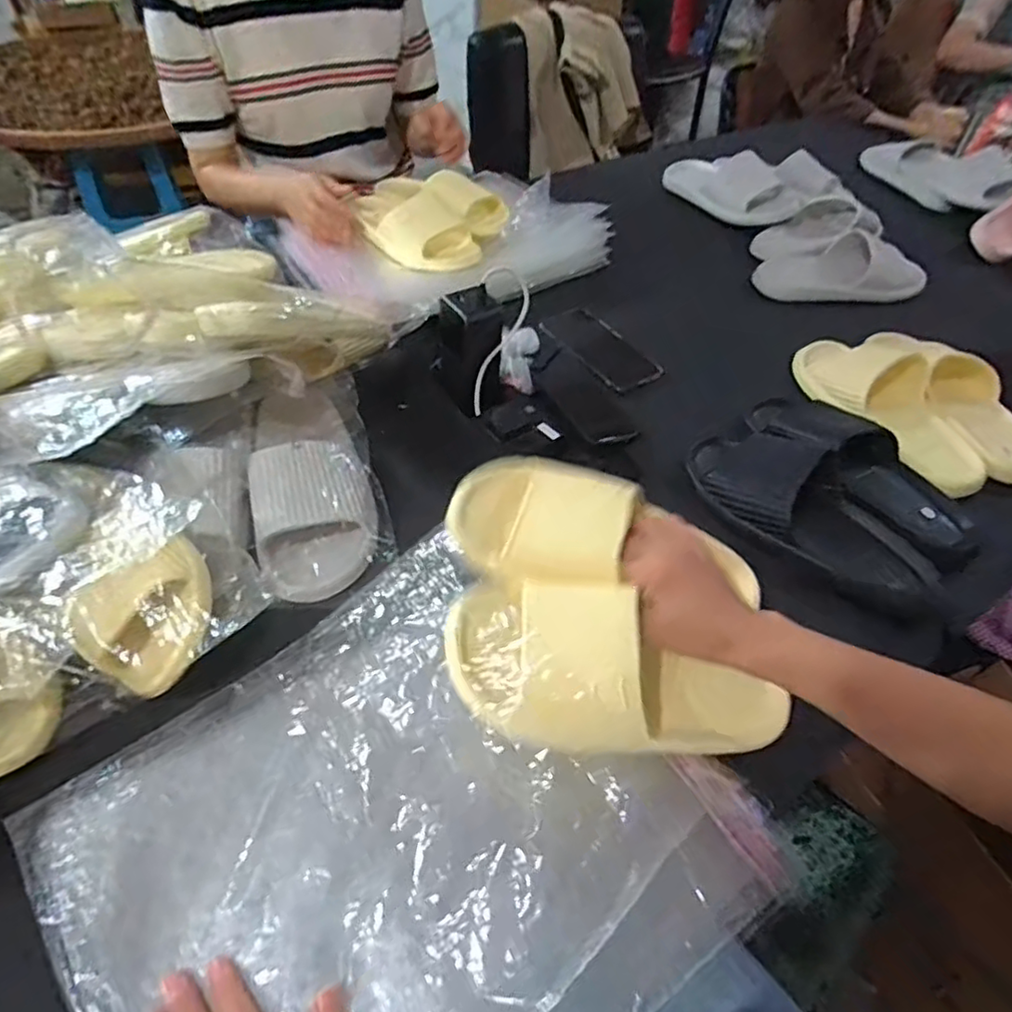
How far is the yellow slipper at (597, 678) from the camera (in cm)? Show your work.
Edge pixels: (450, 681), (789, 696)
True size across the line of sight ≈ 22.9 cm
Size in pixels = √((789 - 450)² + (696 - 681)²) = 339 px
Focal length ≈ 630 px
Distance from the camera = focal length · true size / size in pixels = 630 · 22.9 / 339 = 42.6 cm
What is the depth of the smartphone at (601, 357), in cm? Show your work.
Edge pixels: (558, 315), (646, 385)
True size across the line of sight ≈ 14.3 cm
Size in pixels = √((646 - 558)² + (385 - 315)²) = 112 px
Distance from the camera = focal length · true size / size in pixels = 630 · 14.3 / 112 = 80.4 cm
